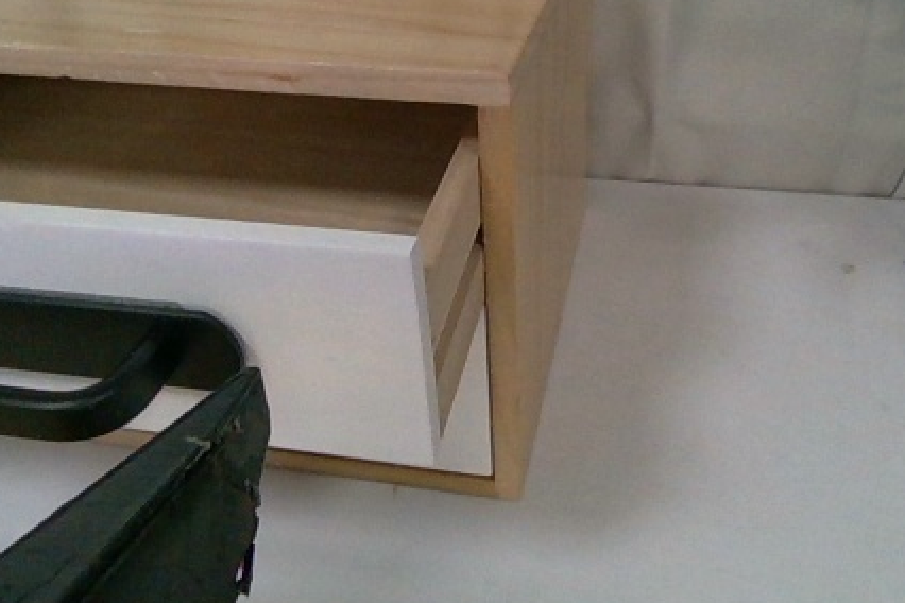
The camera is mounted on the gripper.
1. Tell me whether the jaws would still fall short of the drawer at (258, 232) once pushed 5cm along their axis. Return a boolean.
true
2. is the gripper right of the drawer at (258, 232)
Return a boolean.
true
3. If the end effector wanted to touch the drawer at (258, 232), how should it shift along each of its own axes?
7.8cm to the left, 4.7cm down, 10.8cm forward
